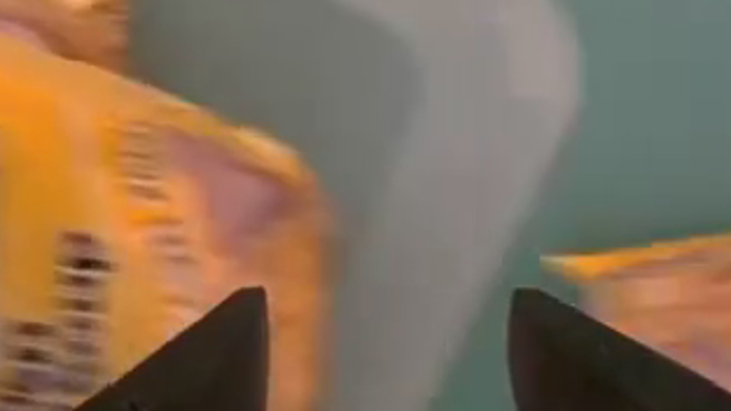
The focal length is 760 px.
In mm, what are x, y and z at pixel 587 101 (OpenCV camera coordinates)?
(66, -31, 229)

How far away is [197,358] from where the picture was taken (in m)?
0.08

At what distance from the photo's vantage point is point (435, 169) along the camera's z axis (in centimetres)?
22.2

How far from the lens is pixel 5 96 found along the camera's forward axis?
0.13 meters

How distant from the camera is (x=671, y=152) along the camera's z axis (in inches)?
9.38

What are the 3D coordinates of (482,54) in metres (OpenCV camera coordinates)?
(0.033, -0.043, 0.219)

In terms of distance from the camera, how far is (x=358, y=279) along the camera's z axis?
22.3 centimetres

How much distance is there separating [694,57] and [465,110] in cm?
7.4

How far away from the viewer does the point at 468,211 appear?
0.23 m

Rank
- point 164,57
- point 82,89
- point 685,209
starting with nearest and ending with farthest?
point 82,89
point 164,57
point 685,209

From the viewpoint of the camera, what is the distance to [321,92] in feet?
0.69

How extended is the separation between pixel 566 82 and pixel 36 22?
0.15 m

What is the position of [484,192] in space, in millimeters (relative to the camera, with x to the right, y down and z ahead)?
(35, -4, 227)

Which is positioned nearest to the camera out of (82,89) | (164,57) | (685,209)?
(82,89)

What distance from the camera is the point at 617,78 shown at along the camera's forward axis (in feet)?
0.75

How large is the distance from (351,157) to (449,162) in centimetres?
2.9

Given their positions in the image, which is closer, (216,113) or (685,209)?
(216,113)

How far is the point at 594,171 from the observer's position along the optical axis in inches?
9.19

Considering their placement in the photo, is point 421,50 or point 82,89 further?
point 421,50

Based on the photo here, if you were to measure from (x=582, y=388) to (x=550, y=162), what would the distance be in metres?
0.15

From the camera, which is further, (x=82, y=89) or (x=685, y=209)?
(x=685, y=209)

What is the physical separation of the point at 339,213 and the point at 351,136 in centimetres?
2.2
